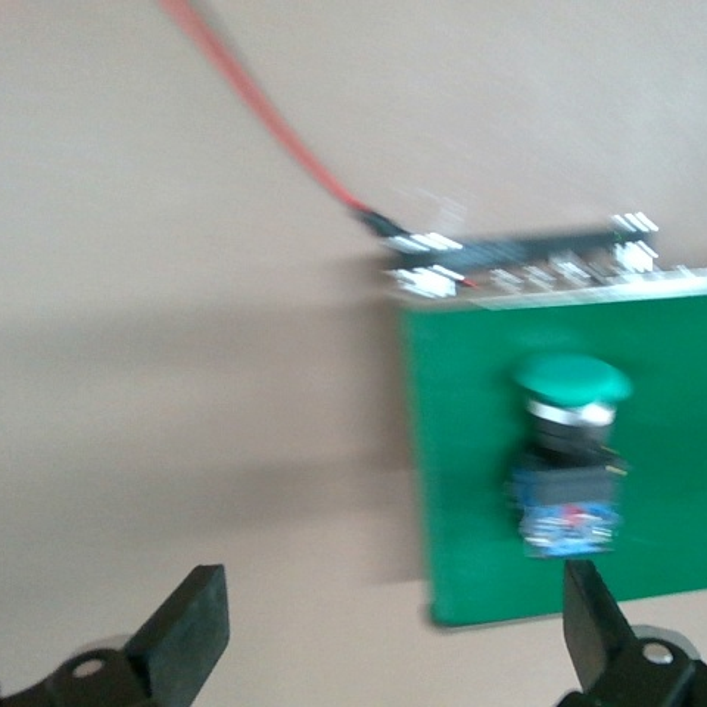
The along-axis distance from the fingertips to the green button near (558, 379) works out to 7.1 cm.
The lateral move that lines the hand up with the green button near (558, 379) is 6.0 cm to the right.
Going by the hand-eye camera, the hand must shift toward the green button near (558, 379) up.
